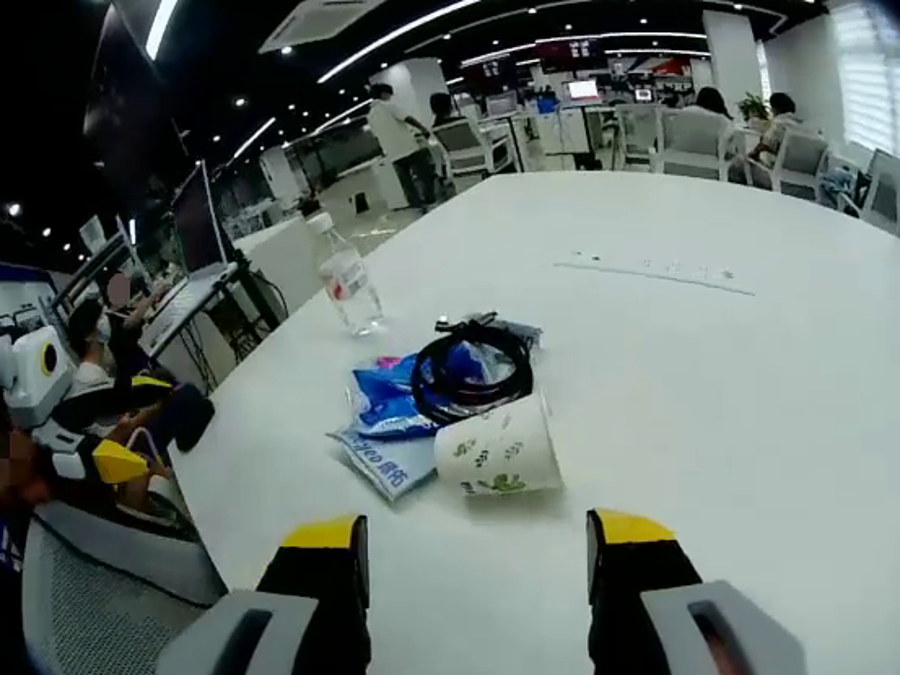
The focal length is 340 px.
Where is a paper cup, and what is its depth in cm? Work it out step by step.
Pixel: (498, 448)
Endpoints: (486, 414), (502, 494)
Span in the image = √((502 - 486)² + (494 - 414)²) = 82 px
True span ≈ 5.5 cm
Depth = focal length · true span / span in the image = 340 · 5.5 / 82 = 22.8 cm
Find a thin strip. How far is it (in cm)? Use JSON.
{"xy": [656, 275], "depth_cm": 39.7}
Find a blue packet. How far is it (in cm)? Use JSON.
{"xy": [384, 413], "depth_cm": 30.9}
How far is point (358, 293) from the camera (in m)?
0.424
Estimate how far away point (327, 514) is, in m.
0.264
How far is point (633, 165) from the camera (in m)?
2.272
